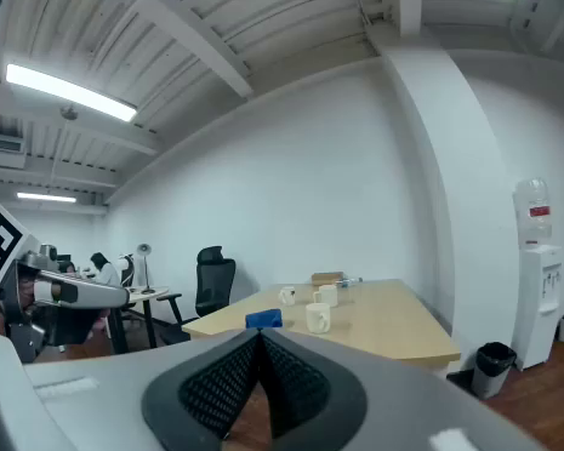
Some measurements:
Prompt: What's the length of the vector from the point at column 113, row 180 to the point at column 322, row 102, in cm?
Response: Approximately 391.7 cm.

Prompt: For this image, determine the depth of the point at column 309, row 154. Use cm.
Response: 148.0 cm from the camera.

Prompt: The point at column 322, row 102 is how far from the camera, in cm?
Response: About 145.5 cm from the camera.

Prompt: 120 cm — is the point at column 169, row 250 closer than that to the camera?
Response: no

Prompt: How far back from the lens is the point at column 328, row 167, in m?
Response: About 1.418 m.

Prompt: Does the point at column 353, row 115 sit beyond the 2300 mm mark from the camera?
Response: no

